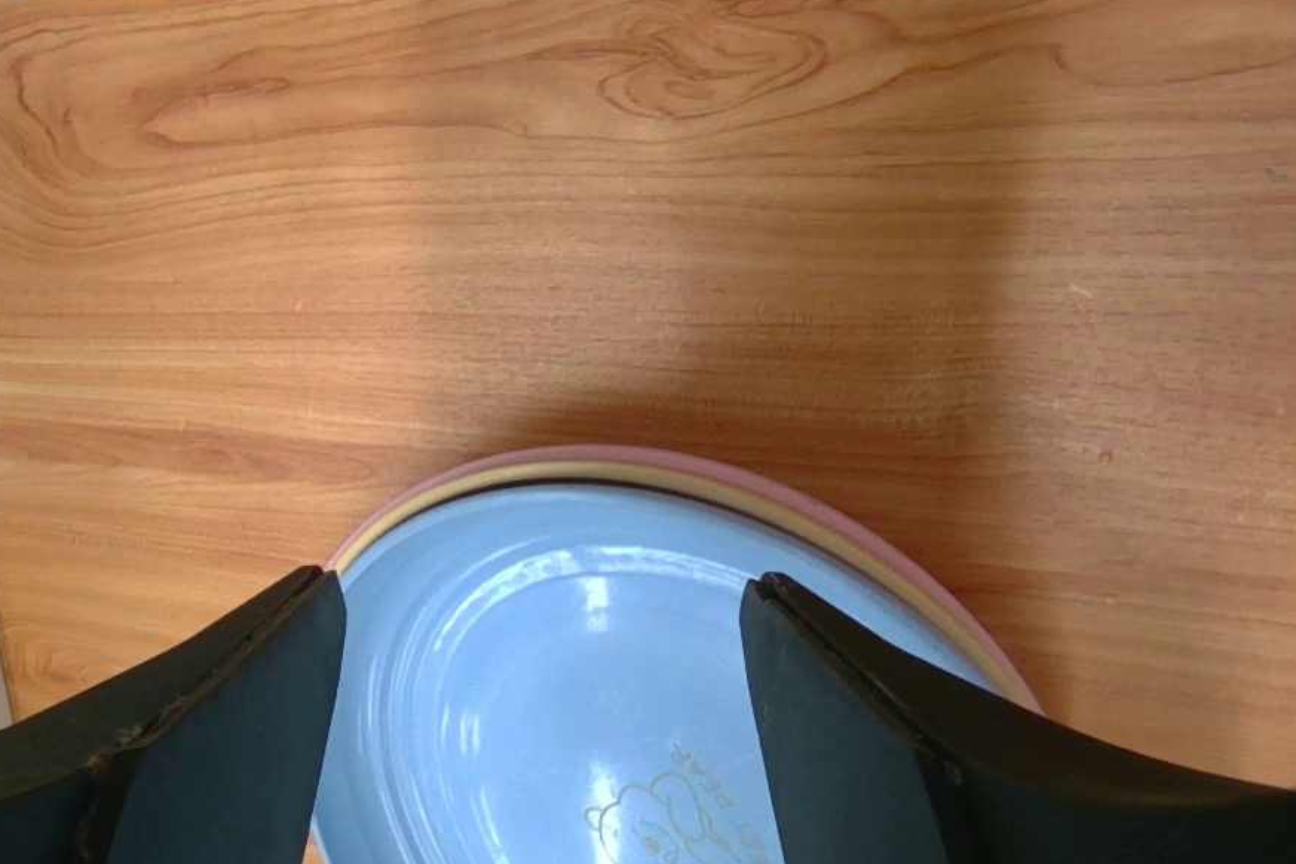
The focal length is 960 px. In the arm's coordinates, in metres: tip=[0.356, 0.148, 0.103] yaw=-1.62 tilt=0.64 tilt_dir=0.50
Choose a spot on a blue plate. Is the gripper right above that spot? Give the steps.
Blue plate: at (582, 699)
Where the gripper would land: (625, 483)
Gap right in the picture ≈ -0.016 m
Gap up in the picture ≈ -0.066 m
Picture right, in the arm's axes = (cos(yaw), sin(yaw)) = (cos(-1.62), sin(-1.62)) = (-0.049, -0.999)
Picture up, in the arm's axes = (-sin(yaw), cos(yaw)) = (0.999, -0.049)
Move = gap right × picture right + gap up × picture up = -0.016 × (-0.049, -0.999) + (-0.066) × (0.999, -0.049) = (-0.065, 0.019) m
Goal = tip + move = (0.356, 0.148) + (-0.065, 0.019) = (0.291, 0.167) m
Distance to move = √((-0.065)² + 0.019²) = 0.068 m
Lined up (within 0.02 m)? 0.068 ≥ 0.02, so no
